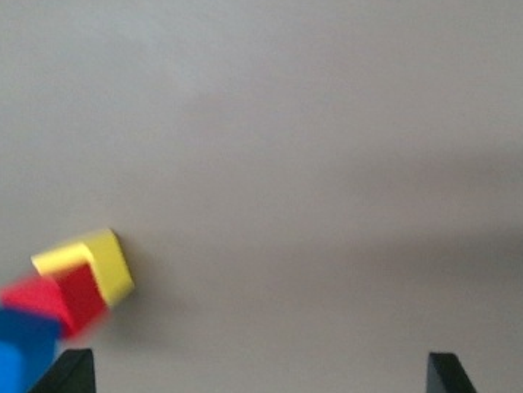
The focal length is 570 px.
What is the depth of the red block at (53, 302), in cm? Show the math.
Real span ≈ 4.8 cm
Endpoints: (42, 276), (68, 338)
Span in pixels = √((68 - 42)² + (338 - 276)²) = 67 px
Distance from the camera = focal length · real span / span in pixels = 570 · 4.8 / 67 = 40.8 cm
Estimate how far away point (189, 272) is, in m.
0.491
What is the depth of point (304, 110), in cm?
46.0
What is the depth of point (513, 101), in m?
0.440
